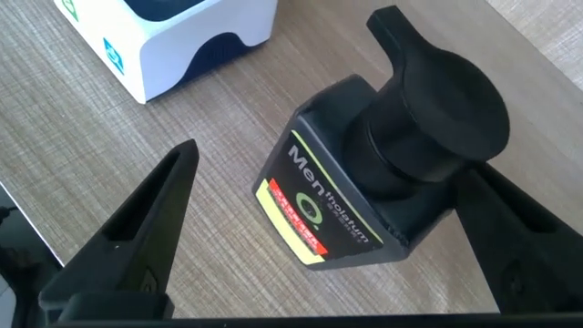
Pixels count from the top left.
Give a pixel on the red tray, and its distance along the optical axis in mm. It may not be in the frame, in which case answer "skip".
skip

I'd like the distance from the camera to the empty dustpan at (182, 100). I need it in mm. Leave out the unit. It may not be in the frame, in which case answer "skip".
skip

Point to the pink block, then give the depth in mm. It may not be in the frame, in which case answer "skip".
skip

I need to know: is point (183, 30) over 200 mm from the camera?
No

At which pixel can you see the bottle, and how far away, in mm? It may not be in the frame, in which case answer "skip".
(365, 200), 101 mm

